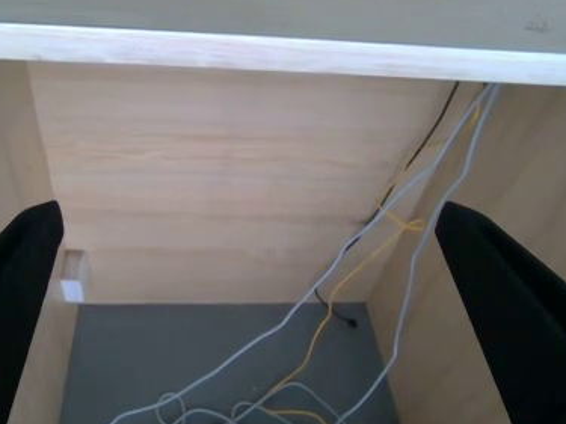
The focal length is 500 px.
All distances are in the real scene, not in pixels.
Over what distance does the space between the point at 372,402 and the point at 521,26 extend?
998 millimetres

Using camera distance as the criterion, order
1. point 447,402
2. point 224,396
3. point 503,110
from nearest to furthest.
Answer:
1. point 503,110
2. point 447,402
3. point 224,396

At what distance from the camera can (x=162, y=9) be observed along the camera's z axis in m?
0.246

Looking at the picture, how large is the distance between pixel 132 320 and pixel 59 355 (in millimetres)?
211

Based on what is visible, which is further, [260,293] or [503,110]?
[260,293]

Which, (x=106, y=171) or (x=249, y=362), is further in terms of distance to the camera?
(x=249, y=362)

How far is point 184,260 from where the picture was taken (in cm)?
109.2

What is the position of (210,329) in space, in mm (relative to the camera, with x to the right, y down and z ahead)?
(-172, 282, 1175)

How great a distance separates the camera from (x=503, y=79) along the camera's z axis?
272 millimetres

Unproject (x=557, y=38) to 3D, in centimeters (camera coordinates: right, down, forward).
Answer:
(14.1, -9.0, 28.7)

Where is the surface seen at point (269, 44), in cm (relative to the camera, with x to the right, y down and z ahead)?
(-0.7, -7.7, 23.9)

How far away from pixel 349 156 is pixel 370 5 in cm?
68.0

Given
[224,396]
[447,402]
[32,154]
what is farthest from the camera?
[224,396]

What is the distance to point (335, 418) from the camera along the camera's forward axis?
109.6cm

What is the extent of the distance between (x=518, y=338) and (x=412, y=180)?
947mm

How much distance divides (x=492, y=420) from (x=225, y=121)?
65.8cm

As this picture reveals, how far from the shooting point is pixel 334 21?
0.262 meters

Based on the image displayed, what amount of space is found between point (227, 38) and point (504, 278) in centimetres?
17.1

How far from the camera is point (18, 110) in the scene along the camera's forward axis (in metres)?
0.690

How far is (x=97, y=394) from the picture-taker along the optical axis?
102.5 centimetres

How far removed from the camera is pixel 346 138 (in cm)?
93.1

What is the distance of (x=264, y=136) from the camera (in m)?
0.898

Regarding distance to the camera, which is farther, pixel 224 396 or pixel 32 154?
pixel 224 396
